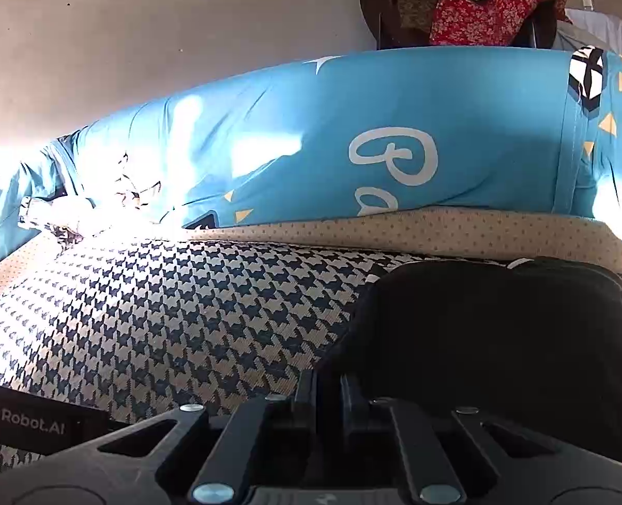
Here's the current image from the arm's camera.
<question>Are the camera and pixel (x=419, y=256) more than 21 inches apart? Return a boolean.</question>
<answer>False</answer>
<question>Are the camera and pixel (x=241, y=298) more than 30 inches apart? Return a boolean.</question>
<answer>False</answer>
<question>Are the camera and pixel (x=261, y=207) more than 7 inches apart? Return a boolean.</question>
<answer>True</answer>
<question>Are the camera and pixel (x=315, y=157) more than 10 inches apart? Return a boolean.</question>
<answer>True</answer>
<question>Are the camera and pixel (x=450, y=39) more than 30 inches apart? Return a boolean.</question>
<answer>True</answer>
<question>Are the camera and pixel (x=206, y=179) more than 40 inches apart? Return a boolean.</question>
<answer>False</answer>
